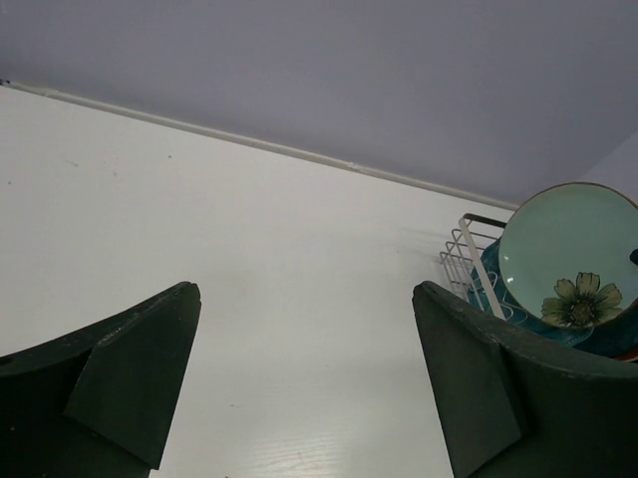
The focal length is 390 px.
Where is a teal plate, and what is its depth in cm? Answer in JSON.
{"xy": [570, 239], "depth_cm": 52.9}
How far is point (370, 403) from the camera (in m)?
0.481
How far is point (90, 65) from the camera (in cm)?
58.8
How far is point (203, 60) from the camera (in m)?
0.604
